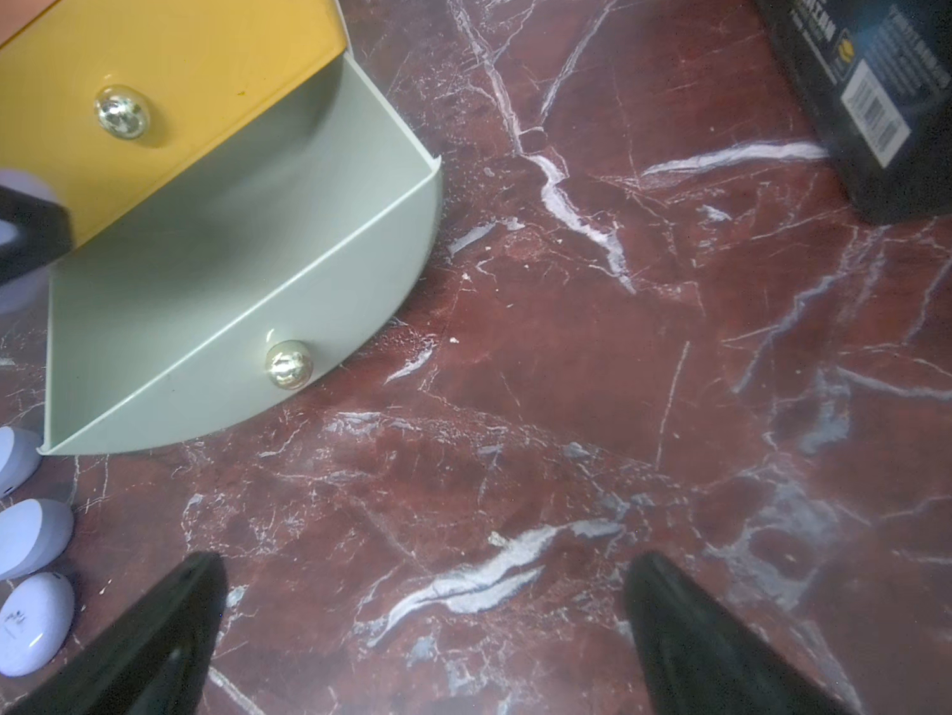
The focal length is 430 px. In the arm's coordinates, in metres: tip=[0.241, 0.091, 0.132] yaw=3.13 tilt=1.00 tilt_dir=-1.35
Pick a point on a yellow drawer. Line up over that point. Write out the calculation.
Yellow drawer: at (210, 31)
Where the gripper would land: (511, 576)
Gap right in the picture ≈ -0.099 m
Gap up in the picture ≈ 0.212 m
Picture right, in the arm's axes = (cos(yaw), sin(yaw)) = (cos(3.13), sin(3.13)) = (-1.000, 0.012)
Picture up, in the arm's axes = (-sin(yaw), cos(yaw)) = (-0.012, -1.000)
Move = gap right × picture right + gap up × picture up = -0.099 × (-1.000, 0.012) + 0.212 × (-0.012, -1.000) = (0.096, -0.213) m
Target = tip + move = (0.241, 0.091) + (0.096, -0.213) = (0.337, -0.122) m
Length of the move = √(0.096² + (-0.213)²) = 0.234 m
Lined up to begin with (within 0.02 m)? 0.234 ≥ 0.02, so no
